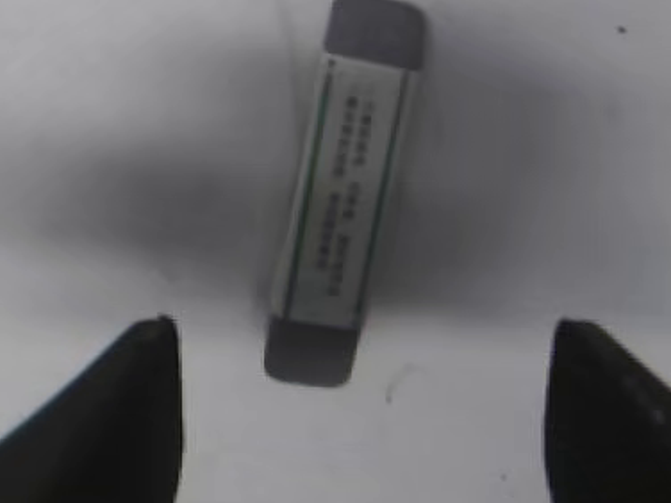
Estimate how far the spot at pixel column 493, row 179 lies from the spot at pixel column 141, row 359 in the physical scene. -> 8.0 cm.
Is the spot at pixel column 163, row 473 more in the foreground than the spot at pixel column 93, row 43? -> Yes.
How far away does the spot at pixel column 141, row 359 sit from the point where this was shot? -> 10.5 cm.
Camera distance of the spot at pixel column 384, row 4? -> 14.2 cm.
